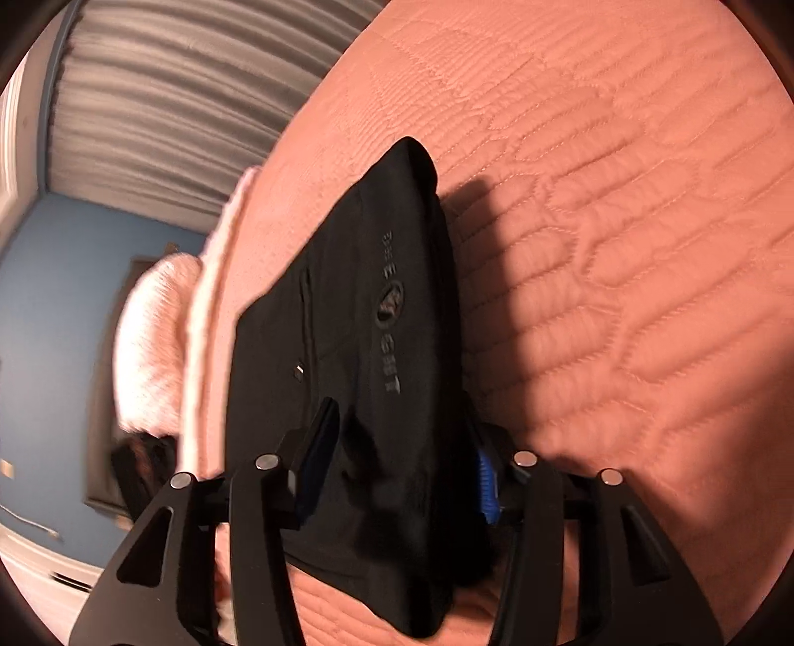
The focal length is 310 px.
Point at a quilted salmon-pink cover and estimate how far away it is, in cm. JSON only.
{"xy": [610, 149], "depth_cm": 10.5}
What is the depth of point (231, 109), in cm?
125.0
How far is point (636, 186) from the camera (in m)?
0.092
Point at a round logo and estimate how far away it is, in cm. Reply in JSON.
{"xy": [392, 297], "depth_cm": 12.4}
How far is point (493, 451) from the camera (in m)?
0.080
